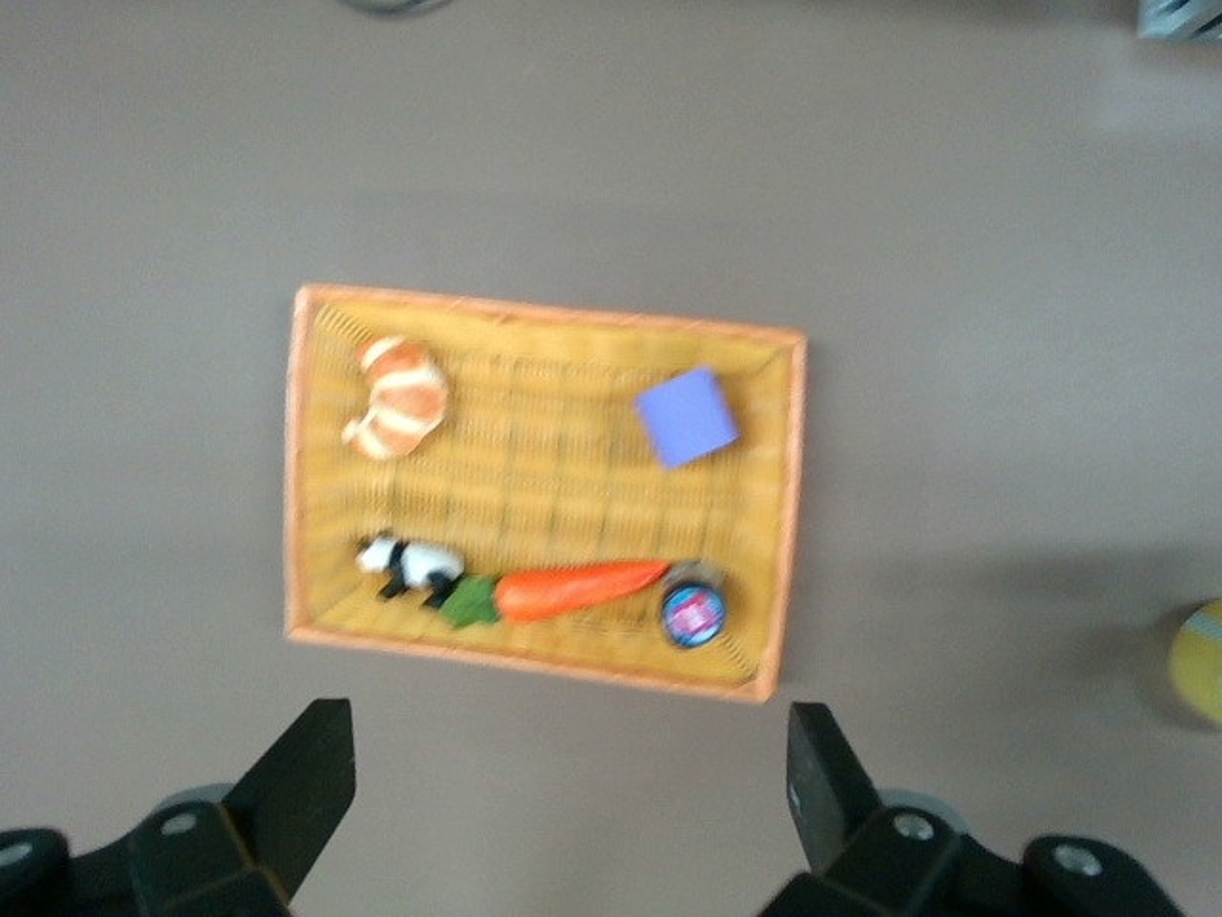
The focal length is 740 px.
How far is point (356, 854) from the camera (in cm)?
67.6
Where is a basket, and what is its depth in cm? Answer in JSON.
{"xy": [537, 476], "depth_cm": 63.0}
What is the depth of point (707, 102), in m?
0.597
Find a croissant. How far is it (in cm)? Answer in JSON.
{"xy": [409, 392], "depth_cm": 58.5}
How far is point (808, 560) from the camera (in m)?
0.621
